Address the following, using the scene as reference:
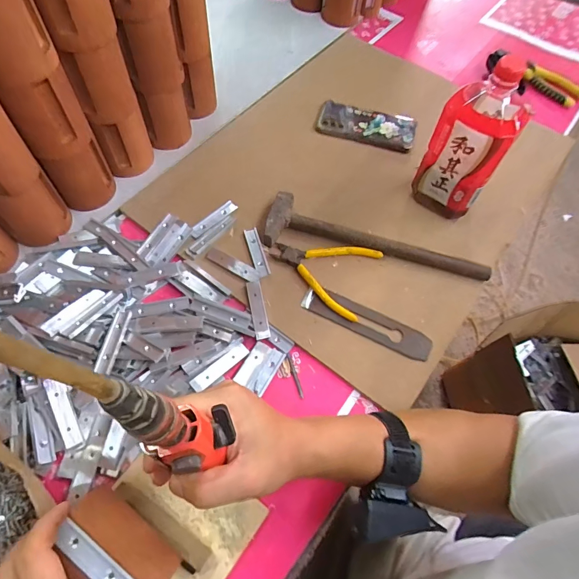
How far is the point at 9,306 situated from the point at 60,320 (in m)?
0.073

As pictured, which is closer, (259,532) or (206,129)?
(259,532)

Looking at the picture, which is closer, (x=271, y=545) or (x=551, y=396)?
(x=271, y=545)

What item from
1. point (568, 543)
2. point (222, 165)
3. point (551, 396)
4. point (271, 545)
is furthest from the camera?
point (551, 396)

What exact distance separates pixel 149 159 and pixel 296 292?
0.313m

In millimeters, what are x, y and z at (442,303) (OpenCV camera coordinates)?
(201, 19, 524)

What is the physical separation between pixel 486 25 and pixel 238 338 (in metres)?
0.844

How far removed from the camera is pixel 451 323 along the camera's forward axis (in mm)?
519

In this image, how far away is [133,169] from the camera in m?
0.591

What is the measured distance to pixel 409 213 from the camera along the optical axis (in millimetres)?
587

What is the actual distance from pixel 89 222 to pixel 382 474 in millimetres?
483

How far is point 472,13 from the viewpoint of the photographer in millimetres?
846

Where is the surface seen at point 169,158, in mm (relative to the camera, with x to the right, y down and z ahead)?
(-188, -204, 620)

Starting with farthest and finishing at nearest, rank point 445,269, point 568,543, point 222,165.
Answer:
1. point 222,165
2. point 445,269
3. point 568,543

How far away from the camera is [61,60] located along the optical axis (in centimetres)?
43.0

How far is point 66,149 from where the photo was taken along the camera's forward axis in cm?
47.3

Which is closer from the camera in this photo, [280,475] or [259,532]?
[280,475]

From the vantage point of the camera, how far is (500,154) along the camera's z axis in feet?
1.551

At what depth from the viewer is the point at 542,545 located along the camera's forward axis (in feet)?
0.880

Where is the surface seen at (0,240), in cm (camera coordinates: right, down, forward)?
(-35.9, -6.1, 49.3)

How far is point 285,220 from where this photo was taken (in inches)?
21.63

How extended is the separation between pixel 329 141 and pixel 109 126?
1.069 feet

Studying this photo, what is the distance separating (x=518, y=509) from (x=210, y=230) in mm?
464
